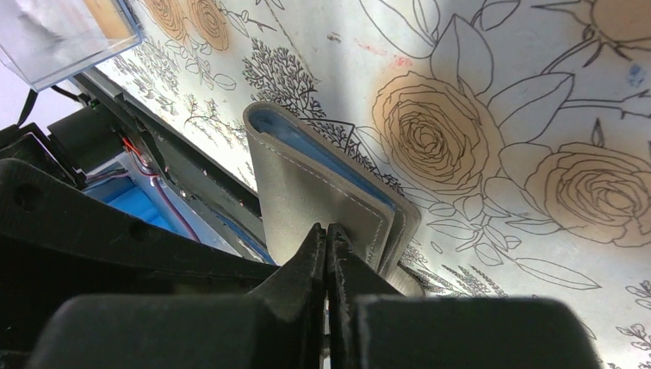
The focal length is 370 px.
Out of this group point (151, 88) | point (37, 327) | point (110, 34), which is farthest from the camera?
point (151, 88)

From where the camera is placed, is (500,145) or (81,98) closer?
(500,145)

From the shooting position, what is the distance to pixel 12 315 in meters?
0.098

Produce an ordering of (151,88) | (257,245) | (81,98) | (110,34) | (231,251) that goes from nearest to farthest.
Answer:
1. (110,34)
2. (151,88)
3. (257,245)
4. (231,251)
5. (81,98)

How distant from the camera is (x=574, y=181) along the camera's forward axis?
7.9cm

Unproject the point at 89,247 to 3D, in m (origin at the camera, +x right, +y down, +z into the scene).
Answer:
(-0.068, 0.018, 0.107)

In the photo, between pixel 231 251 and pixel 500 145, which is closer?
pixel 500 145

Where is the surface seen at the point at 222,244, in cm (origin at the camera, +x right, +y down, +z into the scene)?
(-11.9, 7.0, 43.4)

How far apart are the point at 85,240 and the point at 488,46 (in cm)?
11.5

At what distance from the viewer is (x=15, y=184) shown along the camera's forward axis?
9.7 centimetres

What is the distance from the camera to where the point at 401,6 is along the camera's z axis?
0.275ft

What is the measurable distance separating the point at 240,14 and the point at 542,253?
4.82 inches

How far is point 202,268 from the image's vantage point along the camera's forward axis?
0.129 meters

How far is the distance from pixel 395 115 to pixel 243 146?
0.122 m

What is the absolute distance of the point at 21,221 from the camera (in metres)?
0.095

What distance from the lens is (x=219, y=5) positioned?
0.139 m

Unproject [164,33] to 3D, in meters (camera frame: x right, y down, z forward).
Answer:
(-0.084, -0.078, 0.193)

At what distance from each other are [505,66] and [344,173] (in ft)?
0.230

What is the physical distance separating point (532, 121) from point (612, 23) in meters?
0.023

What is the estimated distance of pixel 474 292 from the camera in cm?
13.1

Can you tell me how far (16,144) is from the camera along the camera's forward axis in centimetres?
35.5

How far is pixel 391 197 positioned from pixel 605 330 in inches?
2.73

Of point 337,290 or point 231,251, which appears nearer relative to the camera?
point 337,290
